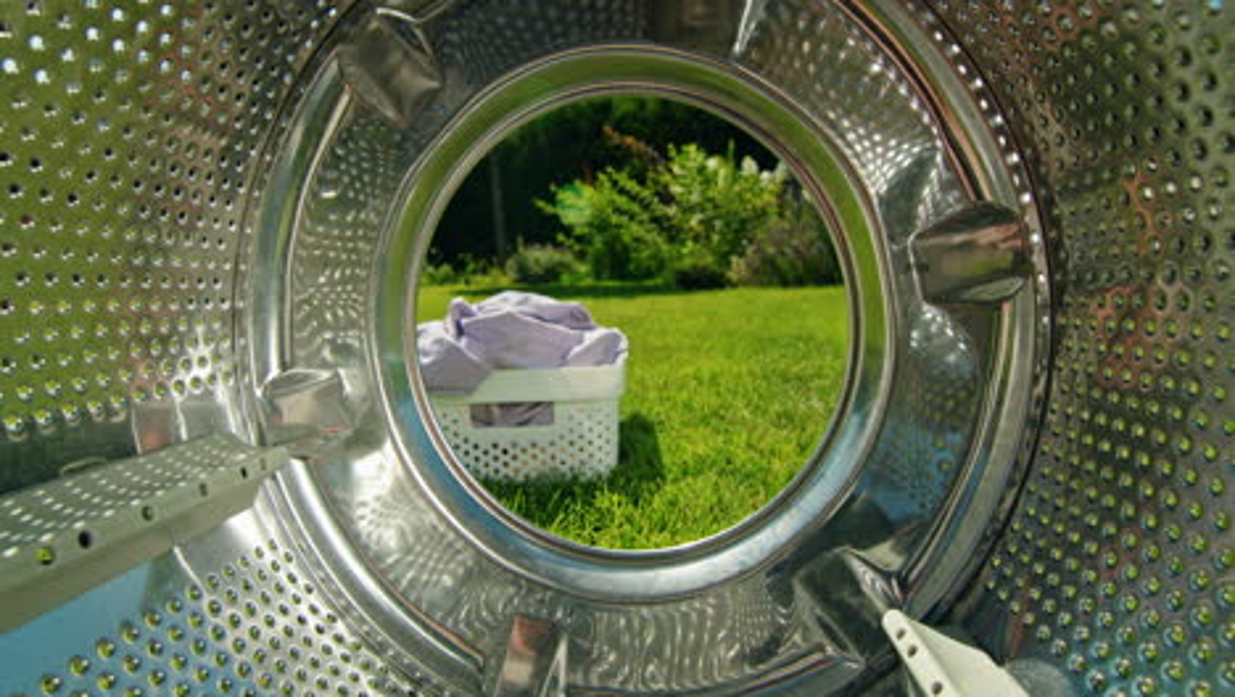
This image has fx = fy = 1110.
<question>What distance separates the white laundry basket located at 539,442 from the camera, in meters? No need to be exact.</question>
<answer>Approximately 2.25 m.</answer>
